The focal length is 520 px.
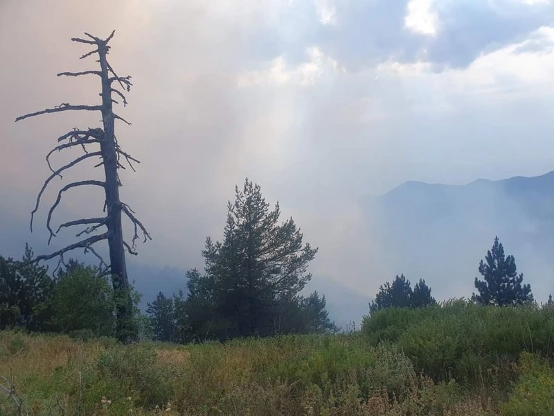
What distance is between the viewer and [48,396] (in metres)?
4.95

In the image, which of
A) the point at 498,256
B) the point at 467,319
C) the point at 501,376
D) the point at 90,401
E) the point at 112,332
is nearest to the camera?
the point at 90,401

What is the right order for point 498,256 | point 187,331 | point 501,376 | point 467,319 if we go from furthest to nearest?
point 498,256
point 187,331
point 467,319
point 501,376

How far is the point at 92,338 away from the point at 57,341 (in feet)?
6.55

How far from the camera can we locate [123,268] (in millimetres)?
17094

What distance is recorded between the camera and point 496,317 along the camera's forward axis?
27.1 feet

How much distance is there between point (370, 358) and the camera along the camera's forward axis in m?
6.57

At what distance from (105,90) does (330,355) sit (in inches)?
542

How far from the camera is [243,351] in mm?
8445

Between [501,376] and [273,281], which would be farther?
[273,281]

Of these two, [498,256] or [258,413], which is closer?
[258,413]

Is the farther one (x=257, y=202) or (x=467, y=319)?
(x=257, y=202)

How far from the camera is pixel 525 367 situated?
20.0 feet

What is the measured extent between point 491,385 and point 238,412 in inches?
121

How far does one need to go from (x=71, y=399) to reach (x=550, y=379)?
15.4 feet

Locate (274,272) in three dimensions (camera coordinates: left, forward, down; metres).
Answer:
(0.13, 26.83, 3.31)

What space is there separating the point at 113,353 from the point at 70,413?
6.65ft

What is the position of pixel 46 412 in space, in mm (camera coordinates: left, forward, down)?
(1833, 4133, 1623)

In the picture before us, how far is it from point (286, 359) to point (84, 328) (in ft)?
30.1

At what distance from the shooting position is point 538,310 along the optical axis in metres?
8.28

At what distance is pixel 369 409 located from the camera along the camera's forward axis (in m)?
4.88

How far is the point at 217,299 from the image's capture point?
2686 centimetres

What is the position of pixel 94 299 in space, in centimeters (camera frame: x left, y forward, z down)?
(509, 1449, 254)
